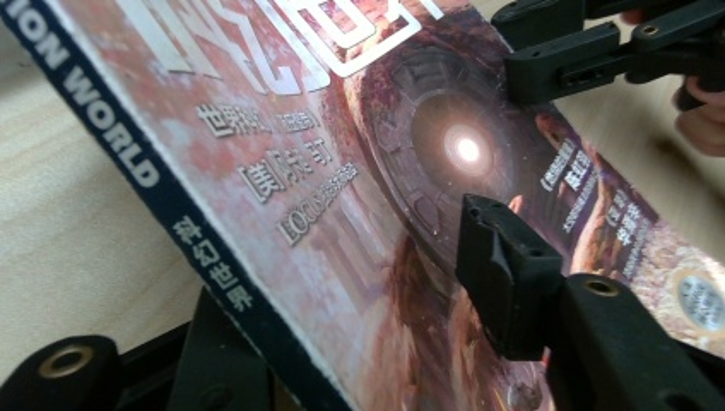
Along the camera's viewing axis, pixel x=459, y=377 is 10.4cm out.
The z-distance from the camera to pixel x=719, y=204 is 22.9cm.
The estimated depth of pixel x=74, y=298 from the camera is 8.1cm.
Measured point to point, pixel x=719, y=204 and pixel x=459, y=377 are 23.6cm apart.
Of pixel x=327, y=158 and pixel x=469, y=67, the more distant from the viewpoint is pixel x=469, y=67.
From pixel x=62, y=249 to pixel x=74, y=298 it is 1.2cm.
